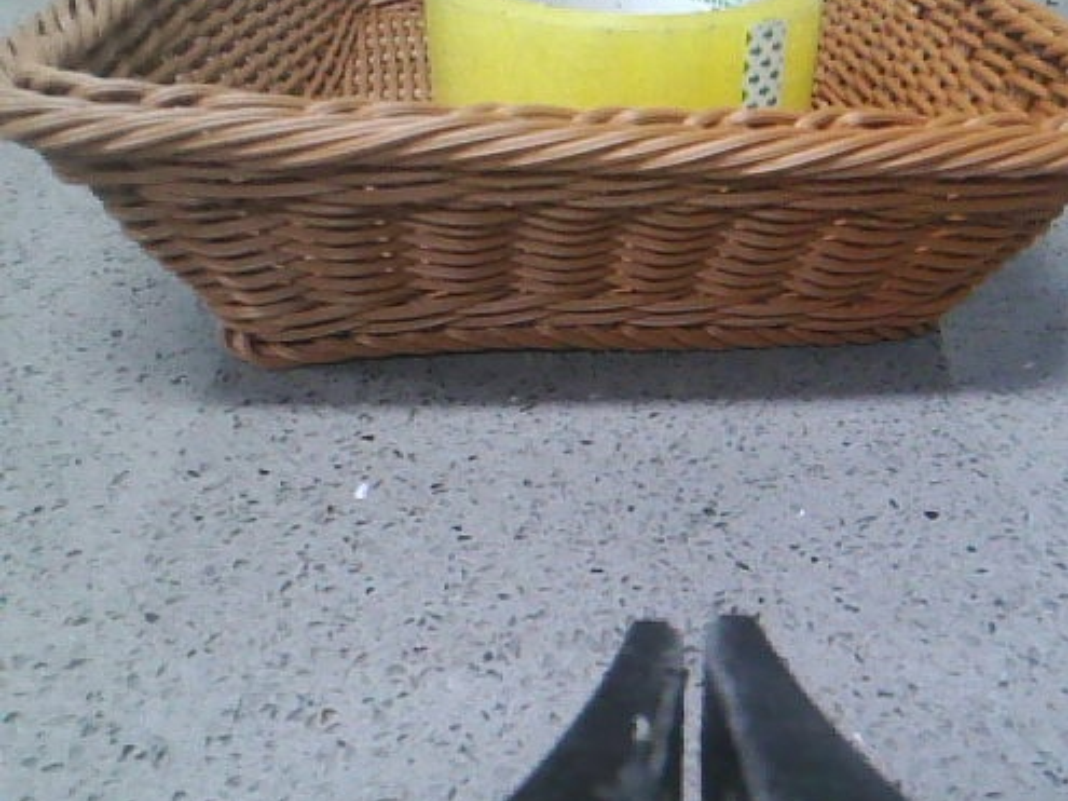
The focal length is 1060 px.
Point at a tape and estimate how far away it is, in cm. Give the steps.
Position in the image: (572, 37)
Endpoints: (428, 38), (818, 38)
Span in pixels = 818 − 428 = 390 px
True span ≈ 10.3 cm
Depth = focal length × true span ÷ span in pixels = 1060 × 10.3 ÷ 390 = 28.0 cm
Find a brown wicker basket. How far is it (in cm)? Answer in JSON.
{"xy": [242, 109], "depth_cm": 18.4}
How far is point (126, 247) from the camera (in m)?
0.29
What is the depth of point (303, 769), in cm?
15.7
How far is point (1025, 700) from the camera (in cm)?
17.6
